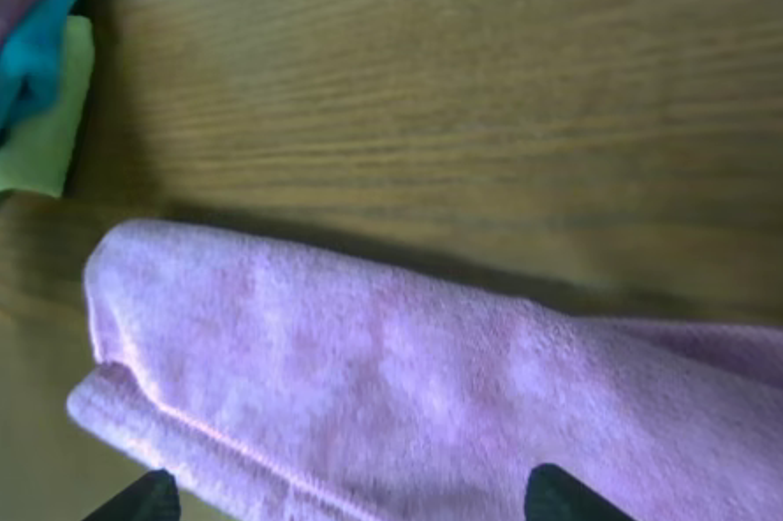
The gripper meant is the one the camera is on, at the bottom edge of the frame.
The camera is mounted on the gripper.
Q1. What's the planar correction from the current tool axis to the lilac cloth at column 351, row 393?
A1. Go 0.2 cm to the right and 4.4 cm down.

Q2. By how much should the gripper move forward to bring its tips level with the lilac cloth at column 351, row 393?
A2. I'd say 10.2 cm.

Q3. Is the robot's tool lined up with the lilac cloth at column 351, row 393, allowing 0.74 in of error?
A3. no

